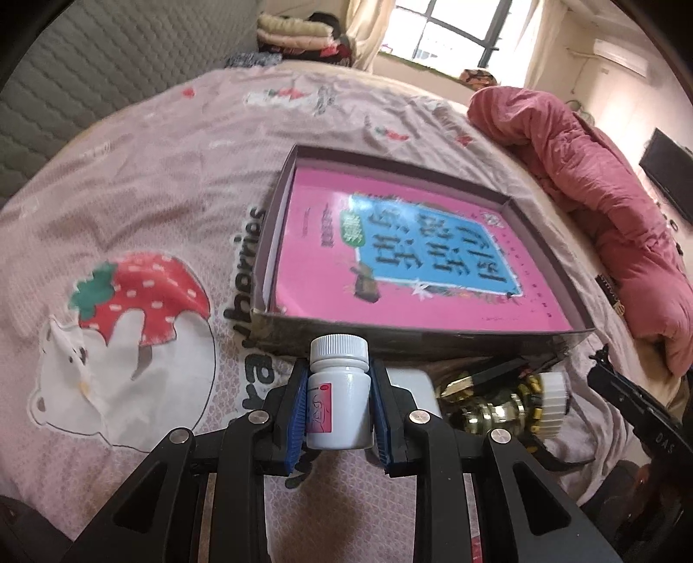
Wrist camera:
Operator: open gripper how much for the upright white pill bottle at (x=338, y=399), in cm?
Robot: 2.5 centimetres
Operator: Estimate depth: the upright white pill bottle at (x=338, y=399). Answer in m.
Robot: 0.095 metres
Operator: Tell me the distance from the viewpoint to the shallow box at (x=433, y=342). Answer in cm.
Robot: 14.5 centimetres
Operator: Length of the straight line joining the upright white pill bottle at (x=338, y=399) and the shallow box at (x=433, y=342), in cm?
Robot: 7.4 centimetres
